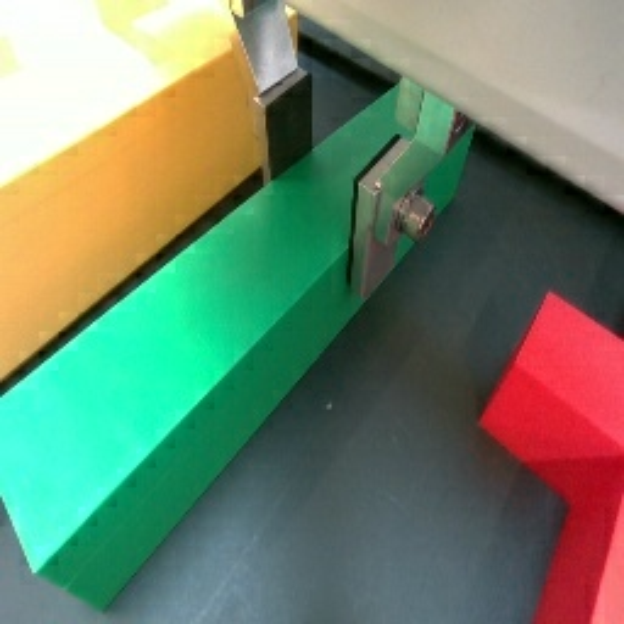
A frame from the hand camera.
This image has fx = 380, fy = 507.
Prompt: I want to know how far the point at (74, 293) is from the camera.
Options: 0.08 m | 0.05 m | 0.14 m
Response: 0.14 m

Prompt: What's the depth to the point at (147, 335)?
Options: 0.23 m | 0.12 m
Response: 0.12 m

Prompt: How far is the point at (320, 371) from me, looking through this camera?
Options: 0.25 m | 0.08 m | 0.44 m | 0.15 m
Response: 0.15 m

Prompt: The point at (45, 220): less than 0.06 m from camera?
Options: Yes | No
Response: No

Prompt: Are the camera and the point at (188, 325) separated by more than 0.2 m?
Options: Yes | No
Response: No

